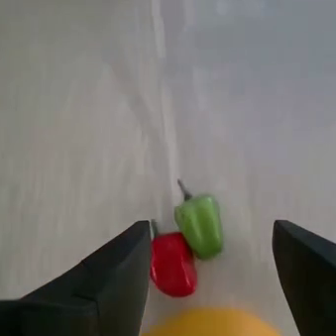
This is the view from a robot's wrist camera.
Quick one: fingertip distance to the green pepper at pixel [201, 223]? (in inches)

2.6 in.

